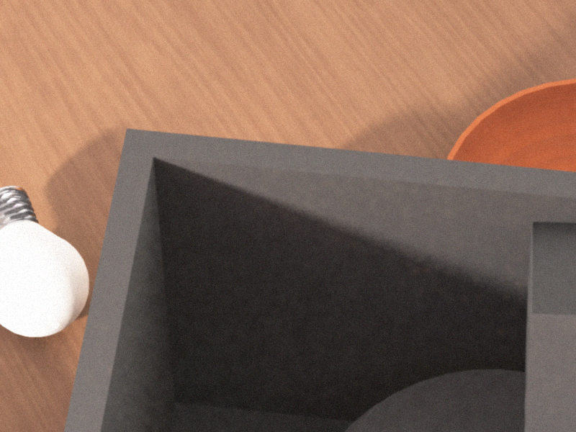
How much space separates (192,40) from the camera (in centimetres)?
95.2

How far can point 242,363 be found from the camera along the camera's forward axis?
76.6cm

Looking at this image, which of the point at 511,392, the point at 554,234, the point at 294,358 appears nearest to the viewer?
the point at 554,234

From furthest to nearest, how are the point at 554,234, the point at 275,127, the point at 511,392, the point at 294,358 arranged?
the point at 275,127
the point at 294,358
the point at 511,392
the point at 554,234

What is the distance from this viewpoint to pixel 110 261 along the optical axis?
0.601 meters

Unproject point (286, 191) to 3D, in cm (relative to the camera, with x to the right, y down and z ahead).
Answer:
(-0.1, -1.0, 63.9)

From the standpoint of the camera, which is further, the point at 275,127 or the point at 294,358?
the point at 275,127

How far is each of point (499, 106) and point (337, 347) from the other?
20.3 centimetres

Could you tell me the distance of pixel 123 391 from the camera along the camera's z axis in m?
0.610

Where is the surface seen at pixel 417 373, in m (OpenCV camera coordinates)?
(0.063, 0.077, 0.755)

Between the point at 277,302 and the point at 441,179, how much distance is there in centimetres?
12.3

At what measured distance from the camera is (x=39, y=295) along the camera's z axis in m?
0.792

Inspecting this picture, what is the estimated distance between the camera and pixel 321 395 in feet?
2.576

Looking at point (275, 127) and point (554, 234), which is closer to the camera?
point (554, 234)

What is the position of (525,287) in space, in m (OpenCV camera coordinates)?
(0.104, 0.032, 0.681)

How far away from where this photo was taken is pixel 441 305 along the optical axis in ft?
2.299

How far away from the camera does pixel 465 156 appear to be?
862 millimetres

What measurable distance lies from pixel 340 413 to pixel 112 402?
237mm

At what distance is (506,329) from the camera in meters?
0.712

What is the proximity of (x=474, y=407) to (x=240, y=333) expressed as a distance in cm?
11.7

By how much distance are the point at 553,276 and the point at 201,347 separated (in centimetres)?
21.7

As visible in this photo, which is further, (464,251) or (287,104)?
(287,104)

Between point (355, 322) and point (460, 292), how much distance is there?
58 millimetres
